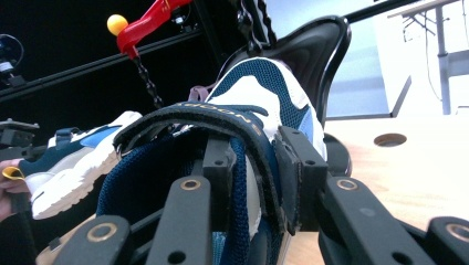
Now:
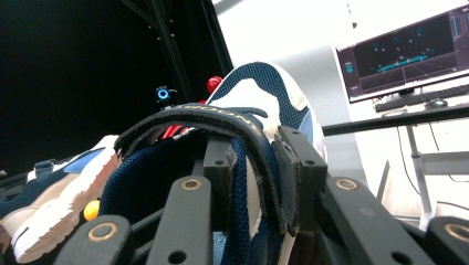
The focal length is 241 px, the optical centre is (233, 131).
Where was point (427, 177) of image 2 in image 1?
[452, 78]
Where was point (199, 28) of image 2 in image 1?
out of view
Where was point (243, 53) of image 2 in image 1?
out of view
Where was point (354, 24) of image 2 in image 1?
out of view
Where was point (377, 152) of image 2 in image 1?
[399, 63]
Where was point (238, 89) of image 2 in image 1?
moved
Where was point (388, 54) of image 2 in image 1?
out of view
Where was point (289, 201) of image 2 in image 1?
on the gripper
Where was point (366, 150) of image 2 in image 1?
[387, 58]
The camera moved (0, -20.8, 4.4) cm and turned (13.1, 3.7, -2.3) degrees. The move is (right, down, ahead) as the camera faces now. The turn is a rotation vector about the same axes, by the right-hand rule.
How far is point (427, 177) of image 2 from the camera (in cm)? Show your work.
In image 1: (452, 78)
Lens distortion: small
With the camera's turn undone = (452, 78) rotated by (-13.1, -3.7, 2.3) degrees = (422, 143)
Shift in y = 143 − 177 = -34 px
Pixels from centre = 143 − 131 = 12 px
Depth = (focal length × move down − pixels from centre × move ahead) ÷ shift = (241 × (-20.8) − 12 × 4.4) ÷ (-34) = (-5012.8 − 52.8) ÷ (-34) = -5065.6 ÷ (-34) = 149.0 cm
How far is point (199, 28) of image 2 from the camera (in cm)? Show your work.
In image 1: out of view, so can't triangulate
Depth ≈ 151.2 cm
